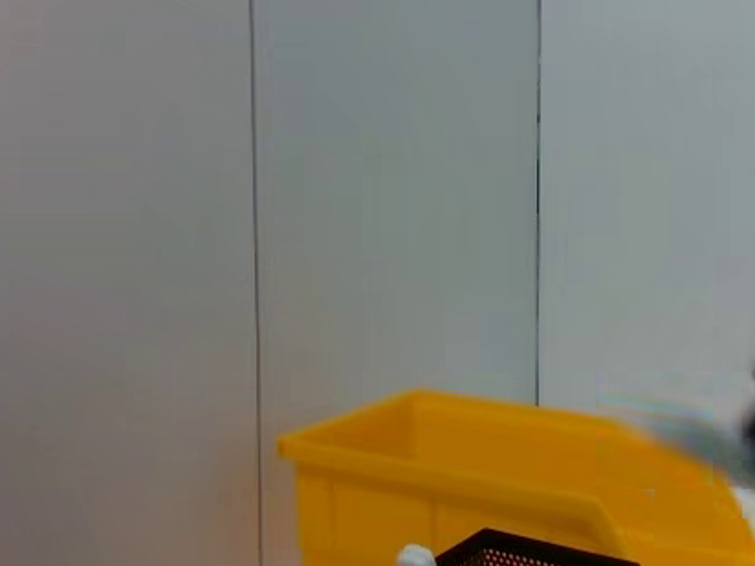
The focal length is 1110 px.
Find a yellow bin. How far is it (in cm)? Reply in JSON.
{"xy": [420, 468], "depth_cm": 53.8}
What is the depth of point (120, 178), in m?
0.54
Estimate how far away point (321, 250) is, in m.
0.69
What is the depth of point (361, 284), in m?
0.74
